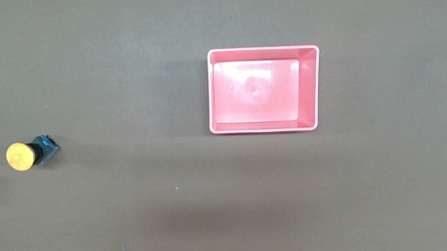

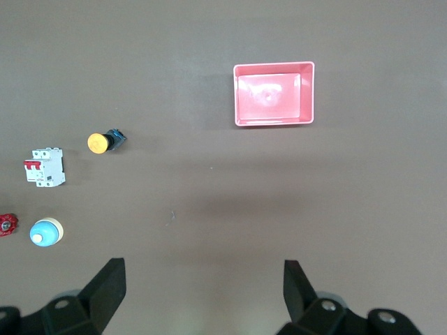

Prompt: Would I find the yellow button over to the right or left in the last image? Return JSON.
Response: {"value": "left"}

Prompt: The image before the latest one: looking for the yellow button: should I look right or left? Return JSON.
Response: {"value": "left"}

